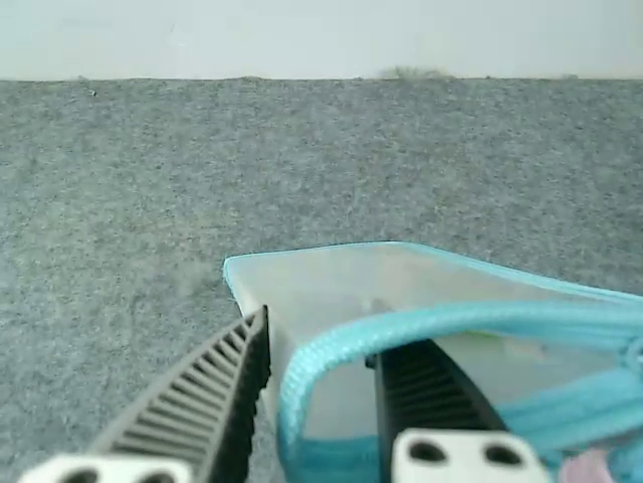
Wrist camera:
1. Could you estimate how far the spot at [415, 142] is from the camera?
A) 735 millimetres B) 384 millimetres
B
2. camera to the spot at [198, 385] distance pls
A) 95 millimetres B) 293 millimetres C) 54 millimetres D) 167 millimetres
A
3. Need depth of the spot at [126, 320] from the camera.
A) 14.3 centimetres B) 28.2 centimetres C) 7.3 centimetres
B
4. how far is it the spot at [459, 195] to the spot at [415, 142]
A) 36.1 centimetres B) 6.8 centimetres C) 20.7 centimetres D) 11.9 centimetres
B
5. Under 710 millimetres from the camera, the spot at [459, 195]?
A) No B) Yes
B
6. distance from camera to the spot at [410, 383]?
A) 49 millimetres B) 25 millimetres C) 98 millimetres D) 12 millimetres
C
